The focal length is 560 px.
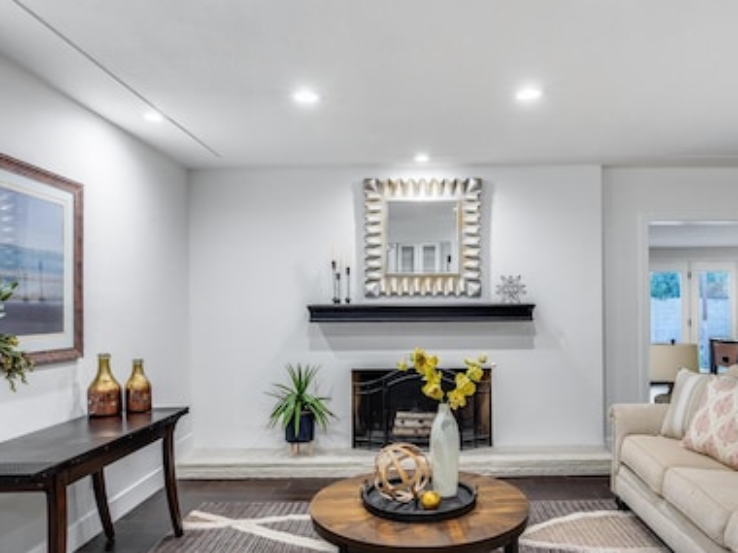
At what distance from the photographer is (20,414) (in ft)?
9.26

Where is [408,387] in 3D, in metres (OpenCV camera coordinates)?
(0.35, 0.94, 4.63)

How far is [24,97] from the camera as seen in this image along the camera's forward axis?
3.01 m

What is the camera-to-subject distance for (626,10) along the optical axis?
7.27 feet

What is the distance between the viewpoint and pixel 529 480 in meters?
4.06

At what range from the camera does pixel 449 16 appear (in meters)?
2.34

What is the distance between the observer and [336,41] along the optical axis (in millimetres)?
2600

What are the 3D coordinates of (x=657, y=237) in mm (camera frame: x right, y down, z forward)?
(4385, -583, 8073)

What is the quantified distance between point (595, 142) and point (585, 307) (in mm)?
1359

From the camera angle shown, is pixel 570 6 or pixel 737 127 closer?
pixel 570 6

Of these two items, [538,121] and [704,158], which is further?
[704,158]

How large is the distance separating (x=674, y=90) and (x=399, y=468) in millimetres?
2504

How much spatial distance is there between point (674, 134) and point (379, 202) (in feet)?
7.54

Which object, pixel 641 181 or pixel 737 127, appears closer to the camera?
pixel 737 127

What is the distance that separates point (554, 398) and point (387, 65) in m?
3.04

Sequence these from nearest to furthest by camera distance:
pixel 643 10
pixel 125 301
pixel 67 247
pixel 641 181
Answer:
1. pixel 643 10
2. pixel 67 247
3. pixel 125 301
4. pixel 641 181

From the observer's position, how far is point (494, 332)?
4.60 m

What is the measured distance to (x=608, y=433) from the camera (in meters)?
4.44

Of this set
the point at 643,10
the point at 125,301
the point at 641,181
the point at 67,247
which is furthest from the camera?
the point at 641,181

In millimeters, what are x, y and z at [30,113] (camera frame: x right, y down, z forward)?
(-1673, -803, 3050)

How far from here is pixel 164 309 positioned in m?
4.41

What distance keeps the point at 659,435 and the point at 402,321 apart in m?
2.15

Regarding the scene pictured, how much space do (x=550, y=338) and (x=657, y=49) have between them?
2568 mm
